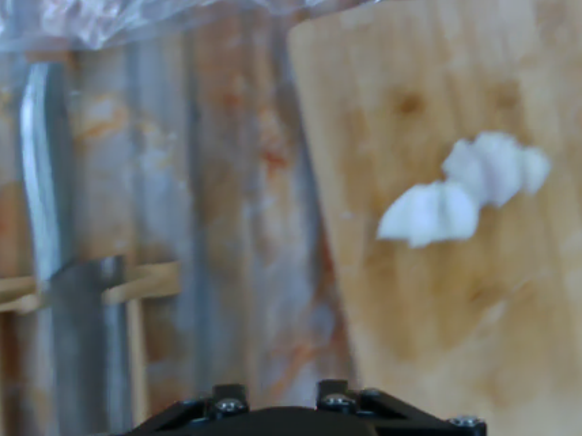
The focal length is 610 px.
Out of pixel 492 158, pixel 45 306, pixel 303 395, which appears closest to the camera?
pixel 45 306

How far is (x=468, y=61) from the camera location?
15.90 inches

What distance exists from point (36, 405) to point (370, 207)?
0.263 metres

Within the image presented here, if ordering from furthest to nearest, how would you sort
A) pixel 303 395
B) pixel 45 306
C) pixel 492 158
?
pixel 303 395 → pixel 492 158 → pixel 45 306

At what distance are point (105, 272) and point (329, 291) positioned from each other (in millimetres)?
147

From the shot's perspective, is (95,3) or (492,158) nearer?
(492,158)

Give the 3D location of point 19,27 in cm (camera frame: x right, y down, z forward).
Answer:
(-18.6, -13.0, 42.5)

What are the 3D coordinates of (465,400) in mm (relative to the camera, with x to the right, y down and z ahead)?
(112, 117, 394)

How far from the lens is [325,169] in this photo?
1.325ft

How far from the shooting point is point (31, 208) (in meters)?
0.325

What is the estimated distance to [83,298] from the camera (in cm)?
34.4

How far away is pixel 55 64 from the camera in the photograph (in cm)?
33.6

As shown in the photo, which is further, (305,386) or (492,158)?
(305,386)

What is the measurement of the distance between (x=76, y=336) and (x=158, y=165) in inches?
5.33

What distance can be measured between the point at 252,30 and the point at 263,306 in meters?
0.189

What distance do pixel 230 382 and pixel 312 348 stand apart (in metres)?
0.060

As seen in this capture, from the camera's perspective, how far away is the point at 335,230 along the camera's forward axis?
1.318ft

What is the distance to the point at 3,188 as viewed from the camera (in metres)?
0.425

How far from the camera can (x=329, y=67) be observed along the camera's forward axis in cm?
40.6

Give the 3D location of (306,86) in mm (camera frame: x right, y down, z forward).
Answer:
(10, -87, 407)

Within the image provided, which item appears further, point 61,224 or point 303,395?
point 303,395

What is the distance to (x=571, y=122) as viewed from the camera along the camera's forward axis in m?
0.402

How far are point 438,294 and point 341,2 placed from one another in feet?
0.681
